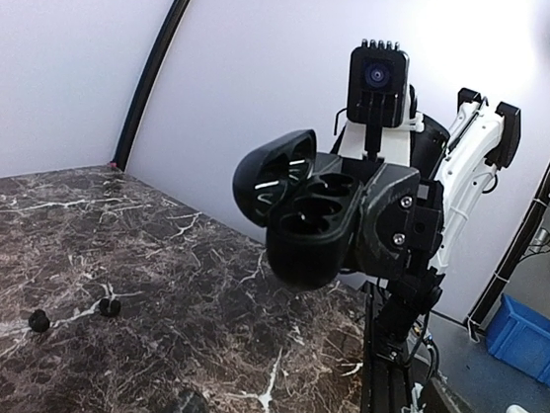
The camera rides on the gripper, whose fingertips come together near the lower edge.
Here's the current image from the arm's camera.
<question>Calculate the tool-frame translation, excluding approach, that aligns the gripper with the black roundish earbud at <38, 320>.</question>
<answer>It's 10.5 inches to the left and 3.9 inches down in the gripper's frame.</answer>
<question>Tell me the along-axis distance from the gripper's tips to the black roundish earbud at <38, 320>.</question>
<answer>5.0 inches in the pointing direction.</answer>
